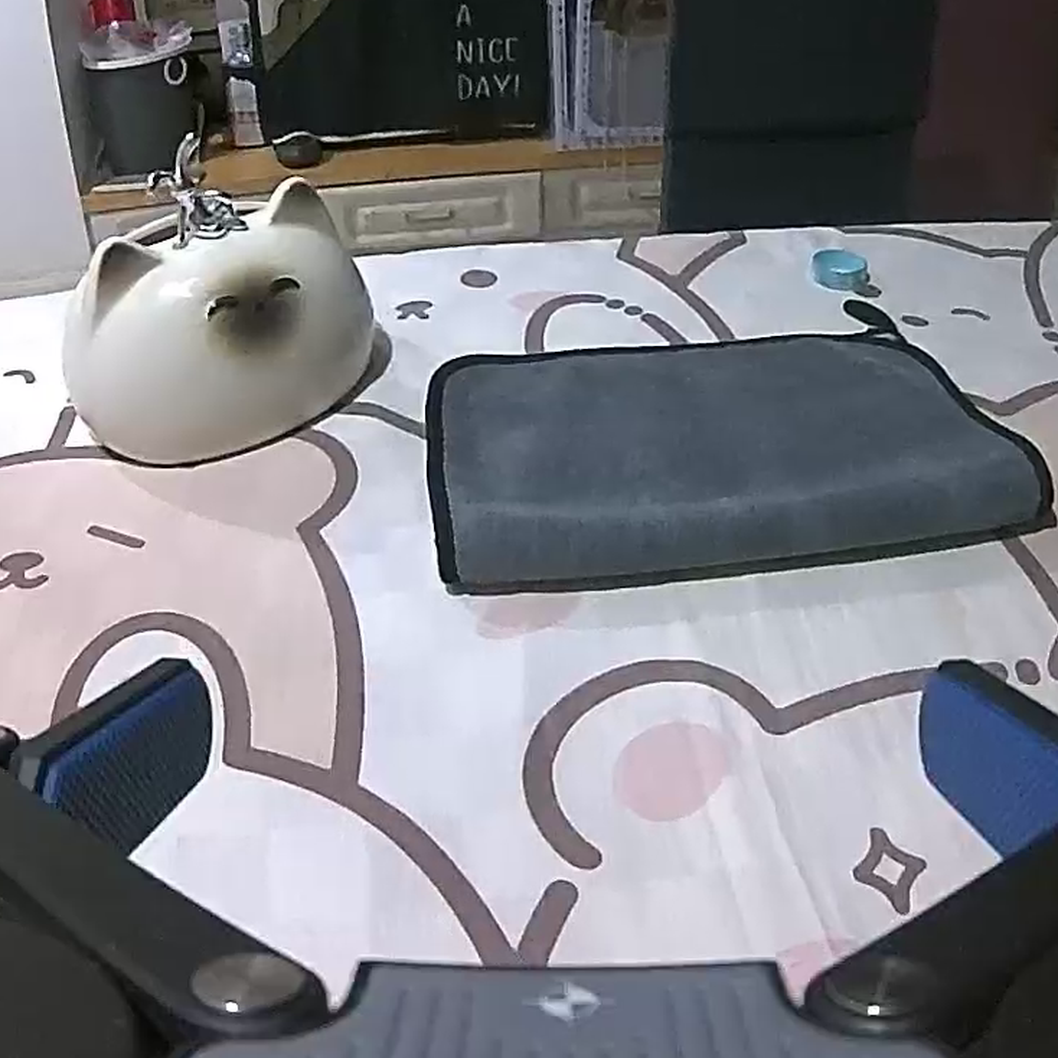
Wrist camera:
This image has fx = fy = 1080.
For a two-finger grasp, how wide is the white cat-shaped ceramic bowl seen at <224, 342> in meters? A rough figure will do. 0.12 m.
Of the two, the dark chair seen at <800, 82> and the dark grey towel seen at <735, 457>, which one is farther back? The dark chair.
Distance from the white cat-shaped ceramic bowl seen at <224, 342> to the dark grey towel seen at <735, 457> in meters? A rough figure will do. 0.27 m.
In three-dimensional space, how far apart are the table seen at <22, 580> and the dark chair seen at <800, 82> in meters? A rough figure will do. 1.15 m.
